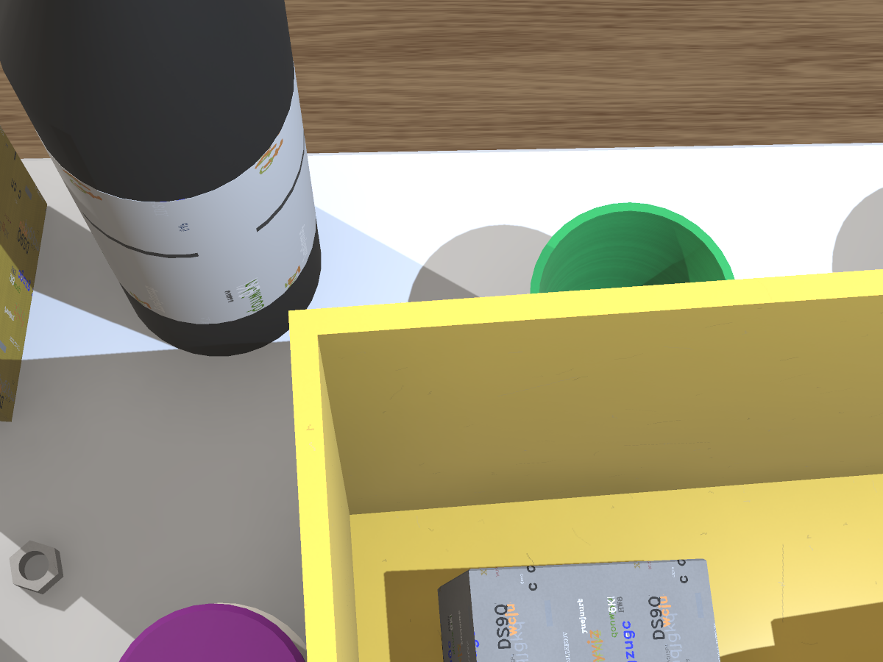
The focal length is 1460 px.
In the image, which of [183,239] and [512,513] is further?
[512,513]

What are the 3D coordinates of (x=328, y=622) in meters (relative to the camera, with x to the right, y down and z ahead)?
(-0.023, 0.061, 0.304)

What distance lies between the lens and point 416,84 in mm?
1588

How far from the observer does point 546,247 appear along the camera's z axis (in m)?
0.477

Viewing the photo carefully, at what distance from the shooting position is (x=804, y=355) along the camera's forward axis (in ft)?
1.224

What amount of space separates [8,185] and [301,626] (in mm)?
187

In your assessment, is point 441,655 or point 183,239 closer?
point 183,239

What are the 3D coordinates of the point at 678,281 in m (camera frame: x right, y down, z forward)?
(0.082, -0.017, 0.507)

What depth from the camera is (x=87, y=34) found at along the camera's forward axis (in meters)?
0.346

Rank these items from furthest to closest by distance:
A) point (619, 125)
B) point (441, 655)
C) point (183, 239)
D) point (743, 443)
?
point (619, 125) > point (441, 655) > point (743, 443) > point (183, 239)

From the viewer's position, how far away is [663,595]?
48.1 centimetres

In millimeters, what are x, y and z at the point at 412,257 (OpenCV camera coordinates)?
(-11, -28, 563)

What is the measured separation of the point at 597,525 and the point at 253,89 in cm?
22.9

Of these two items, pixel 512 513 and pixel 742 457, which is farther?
pixel 512 513

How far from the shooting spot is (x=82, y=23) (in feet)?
1.128

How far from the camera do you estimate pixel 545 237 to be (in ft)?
1.861

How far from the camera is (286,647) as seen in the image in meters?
0.392

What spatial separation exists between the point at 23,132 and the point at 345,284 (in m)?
1.097

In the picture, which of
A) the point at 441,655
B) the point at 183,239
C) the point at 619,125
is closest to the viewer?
the point at 183,239

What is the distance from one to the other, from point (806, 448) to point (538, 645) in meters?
0.111

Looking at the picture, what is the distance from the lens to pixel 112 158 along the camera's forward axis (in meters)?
0.380

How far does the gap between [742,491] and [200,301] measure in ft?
0.684

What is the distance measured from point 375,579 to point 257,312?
0.104 m
